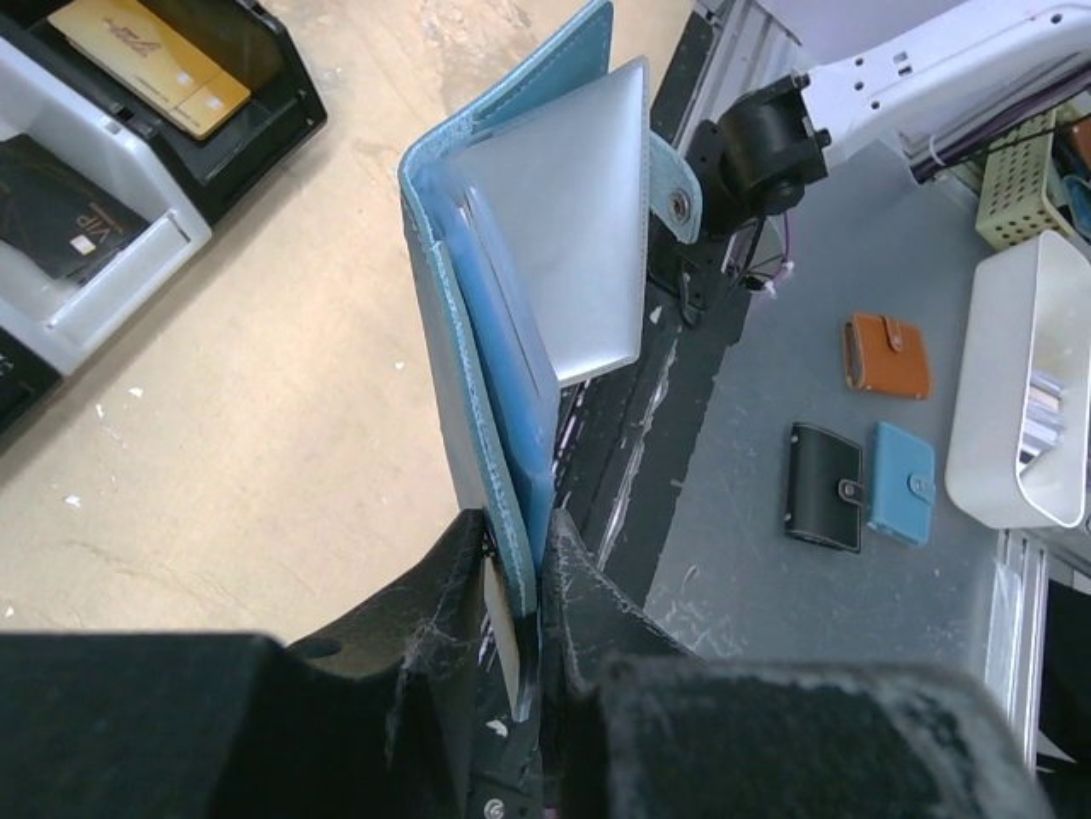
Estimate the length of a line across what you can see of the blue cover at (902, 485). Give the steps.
Actual size ≈ 10.9 cm
Edge pixels: (899, 538), (907, 431)
Size in pixels = sqrt((907 - 899)^2 + (538 - 431)^2) = 107 px
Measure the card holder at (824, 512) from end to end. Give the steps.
Actual size ≈ 10.6 cm
Edge pixels: (821, 544), (829, 430)
Size in pixels = sqrt((829 - 821)^2 + (544 - 430)^2) = 114 px
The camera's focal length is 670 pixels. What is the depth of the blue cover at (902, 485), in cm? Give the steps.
Depth = focal length * actual size / size in pixels = 670 * 10.9 / 107 = 68.3 cm
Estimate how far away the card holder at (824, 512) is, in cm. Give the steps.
Depth = focal length * actual size / size in pixels = 670 * 10.6 / 114 = 62.3 cm
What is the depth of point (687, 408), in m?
0.572
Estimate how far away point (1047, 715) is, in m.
0.935
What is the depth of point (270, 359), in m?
0.442
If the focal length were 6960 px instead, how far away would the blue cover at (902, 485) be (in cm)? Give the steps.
Depth = focal length * actual size / size in pixels = 6960 * 10.9 / 107 = 709.0 cm
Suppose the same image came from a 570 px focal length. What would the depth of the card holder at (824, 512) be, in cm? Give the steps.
Depth = focal length * actual size / size in pixels = 570 * 10.6 / 114 = 53.0 cm
